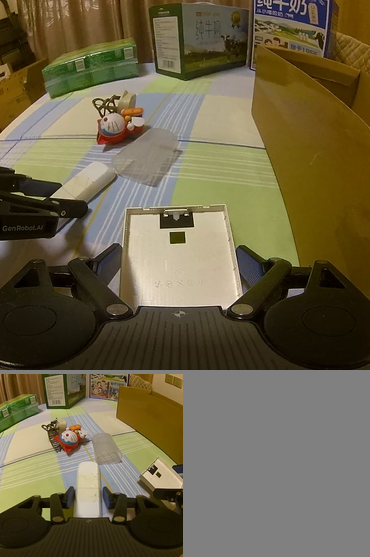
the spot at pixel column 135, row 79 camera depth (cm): 51.2
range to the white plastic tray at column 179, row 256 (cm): 14.0
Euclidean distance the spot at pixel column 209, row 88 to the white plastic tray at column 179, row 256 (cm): 40.6
